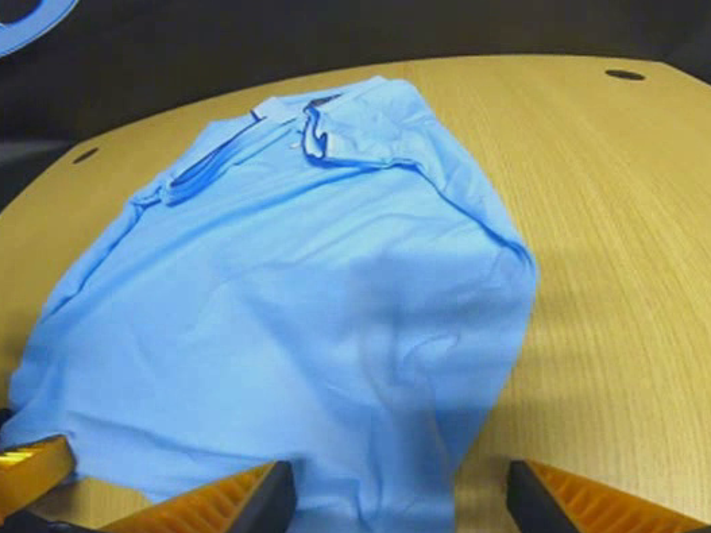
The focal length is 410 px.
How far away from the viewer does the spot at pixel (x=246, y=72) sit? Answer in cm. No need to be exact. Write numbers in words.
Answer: Sixty-two centimetres
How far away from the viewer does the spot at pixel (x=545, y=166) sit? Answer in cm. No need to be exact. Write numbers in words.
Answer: Twenty-seven centimetres
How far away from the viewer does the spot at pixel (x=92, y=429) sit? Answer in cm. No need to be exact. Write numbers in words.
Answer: Nineteen centimetres
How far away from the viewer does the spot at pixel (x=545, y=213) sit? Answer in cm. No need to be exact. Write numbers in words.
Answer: Twenty-four centimetres
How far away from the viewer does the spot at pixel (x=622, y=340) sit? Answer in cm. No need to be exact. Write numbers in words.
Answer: Sixteen centimetres
